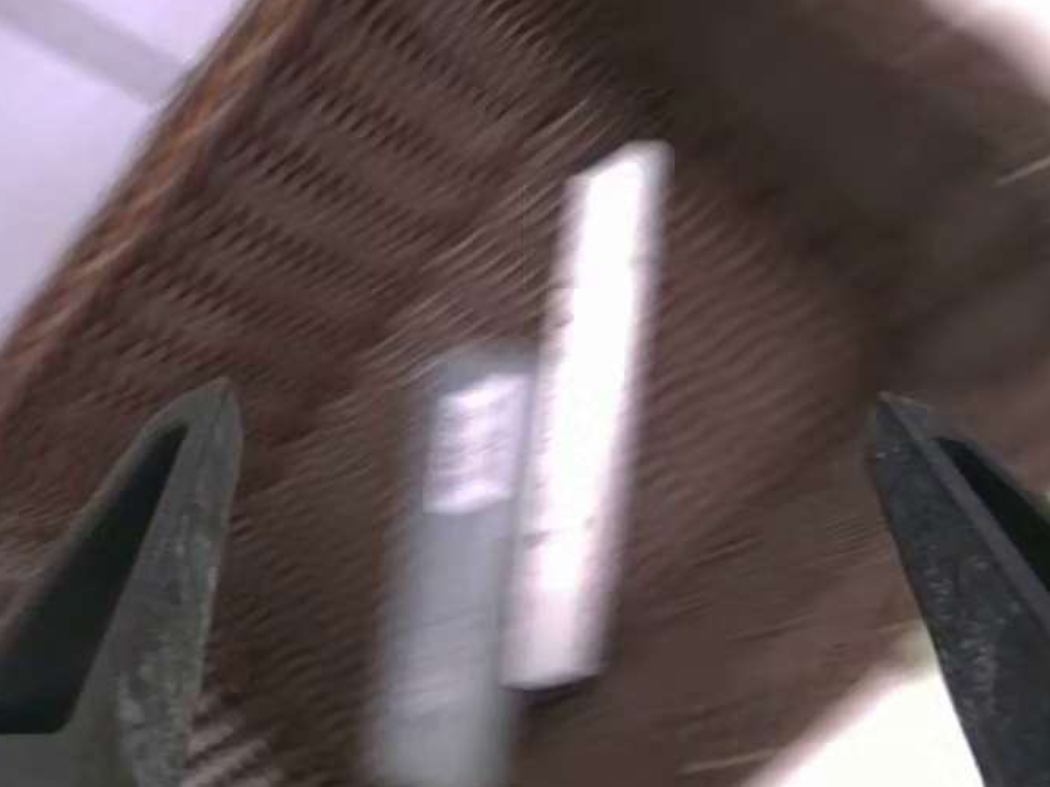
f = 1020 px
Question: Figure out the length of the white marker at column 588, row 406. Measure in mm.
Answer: Roughly 155 millimeters.

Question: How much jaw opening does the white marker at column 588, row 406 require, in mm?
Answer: Roughly 29 millimeters.

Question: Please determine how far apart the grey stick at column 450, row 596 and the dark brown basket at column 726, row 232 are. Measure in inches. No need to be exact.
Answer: Roughly 5 inches.

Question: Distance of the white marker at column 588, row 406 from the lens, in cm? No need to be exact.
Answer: Roughly 29 centimeters.

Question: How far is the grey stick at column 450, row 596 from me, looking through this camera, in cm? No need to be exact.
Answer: Roughly 29 centimeters.

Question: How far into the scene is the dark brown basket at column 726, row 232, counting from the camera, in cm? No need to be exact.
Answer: Roughly 28 centimeters.

